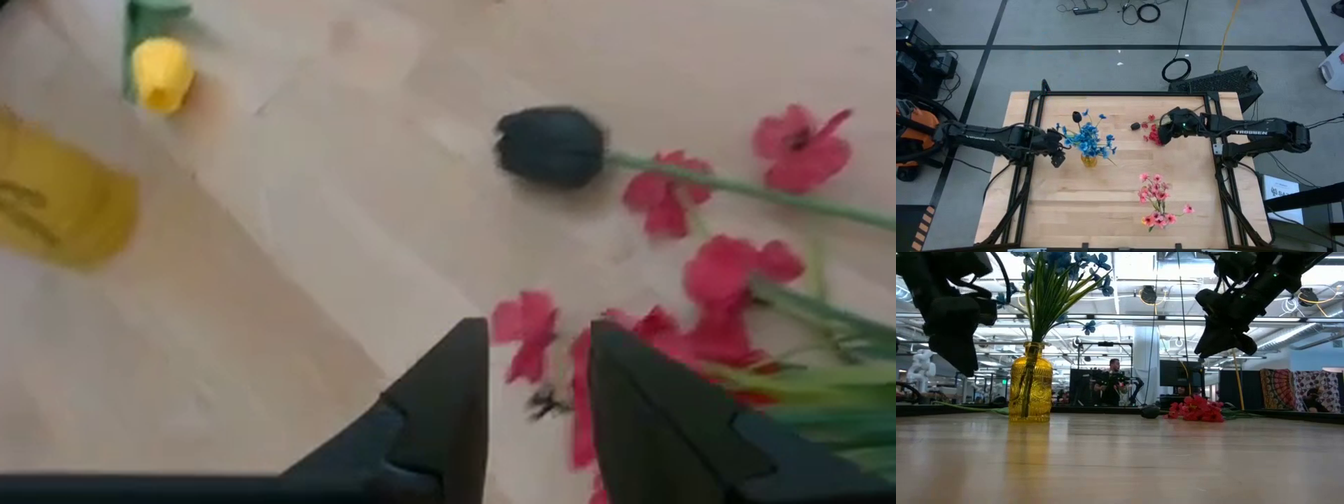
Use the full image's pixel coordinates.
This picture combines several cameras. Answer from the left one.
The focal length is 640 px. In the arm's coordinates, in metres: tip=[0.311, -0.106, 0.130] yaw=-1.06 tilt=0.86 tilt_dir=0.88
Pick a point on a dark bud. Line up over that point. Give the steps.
Dark bud: at (551, 148)
Where the gripper would land: (663, 433)
Error right in the image: about -0.028 m
Error up in the image: about 0.107 m
Image right, in the arm's axes = (cos(yaw), sin(yaw)) = (cos(-1.06), sin(-1.06)) = (0.489, -0.872)
Image up, in the arm's axes = (-sin(yaw), cos(yaw)) = (0.872, 0.489)
Move = error right * image right + error up * image up = -0.028 * (0.489, -0.872) + 0.107 * (0.872, 0.489) = (0.080, 0.077) m
Goal = tip + move = (0.311, -0.106) + (0.080, 0.077) = (0.391, -0.029) m
Distance to move = sqrt(0.080^2 + 0.077^2) = 0.111 m
Lined up before the move (within 0.02 m)? 0.111 >= 0.02, so no
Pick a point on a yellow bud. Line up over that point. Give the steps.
Yellow bud: at (159, 73)
Where the gripper would land: (663, 433)
Error right in the image: about -0.250 m
Error up in the image: about 0.201 m
Image right, in the arm's axes = (cos(yaw), sin(yaw)) = (cos(-1.06), sin(-1.06)) = (0.489, -0.872)
Image up, in the arm's axes = (-sin(yaw), cos(yaw)) = (0.872, 0.489)
Move = error right * image right + error up * image up = -0.250 * (0.489, -0.872) + 0.201 * (0.872, 0.489) = (0.053, 0.316) m
Goal = tip + move = (0.311, -0.106) + (0.053, 0.316) = (0.364, 0.210) m
Distance to move = sqrt(0.053^2 + 0.316^2) = 0.320 m
Lined up before the move (within 0.02 m)? 0.320 >= 0.02, so no
